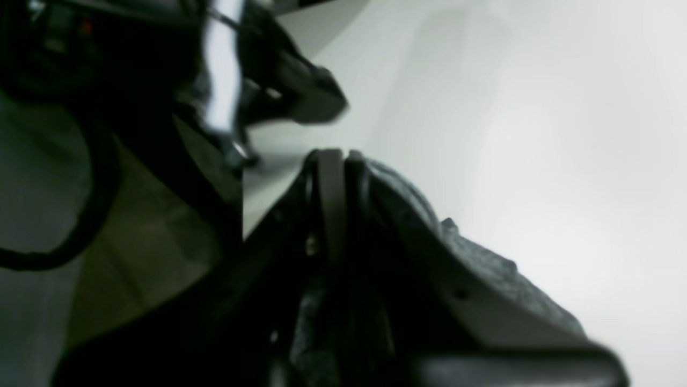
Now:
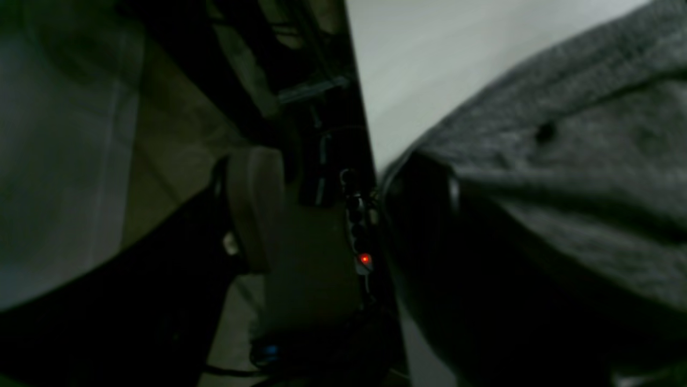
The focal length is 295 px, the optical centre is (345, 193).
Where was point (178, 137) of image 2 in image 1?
[134, 217]
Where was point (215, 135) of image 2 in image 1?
[171, 216]
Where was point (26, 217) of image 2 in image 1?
out of view
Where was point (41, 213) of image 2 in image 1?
out of view
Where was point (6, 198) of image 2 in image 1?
out of view
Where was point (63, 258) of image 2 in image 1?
out of view
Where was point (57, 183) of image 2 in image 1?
out of view
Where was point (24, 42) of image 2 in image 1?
out of view
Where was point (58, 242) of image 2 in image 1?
out of view
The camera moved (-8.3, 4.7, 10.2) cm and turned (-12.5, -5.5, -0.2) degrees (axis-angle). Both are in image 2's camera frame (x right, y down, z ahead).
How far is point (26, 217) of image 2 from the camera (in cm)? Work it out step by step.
Same point in image 1: out of view, so can't triangulate
Depth by eye ≈ 85.7 cm
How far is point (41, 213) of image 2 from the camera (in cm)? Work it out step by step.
Same point in image 1: out of view, so can't triangulate
Depth by eye ≈ 89.2 cm
